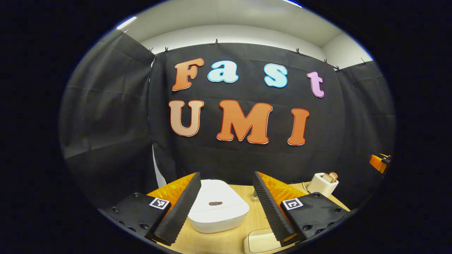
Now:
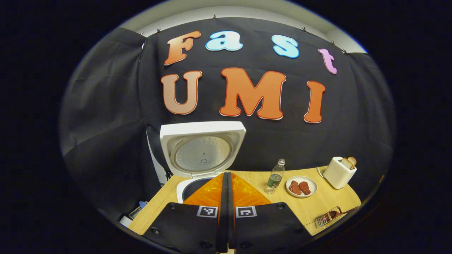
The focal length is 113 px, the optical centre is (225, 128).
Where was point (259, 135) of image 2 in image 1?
[249, 156]
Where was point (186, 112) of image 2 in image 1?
[189, 135]
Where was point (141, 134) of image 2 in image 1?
[148, 149]
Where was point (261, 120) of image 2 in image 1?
[250, 144]
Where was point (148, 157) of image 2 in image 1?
[151, 168]
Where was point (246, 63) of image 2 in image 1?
[240, 95]
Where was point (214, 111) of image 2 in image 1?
[212, 136]
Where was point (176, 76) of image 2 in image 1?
[182, 102]
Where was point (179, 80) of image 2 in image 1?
[184, 106]
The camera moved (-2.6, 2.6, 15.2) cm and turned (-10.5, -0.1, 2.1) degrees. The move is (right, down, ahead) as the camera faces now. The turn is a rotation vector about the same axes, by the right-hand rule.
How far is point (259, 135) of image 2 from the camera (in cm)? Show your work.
In image 1: (249, 156)
Lens distortion: too large to triangulate
Estimated depth ≈ 61.2 cm
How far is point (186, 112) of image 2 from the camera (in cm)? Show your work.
In image 1: (189, 135)
Lens distortion: small
With the camera's turn undone = (189, 135) rotated by (10.5, 0.1, -2.1) degrees = (189, 116)
Parallax in y = 116 − 112 = 4 px, too small to triangulate
Estimated depth ≈ 66.1 cm
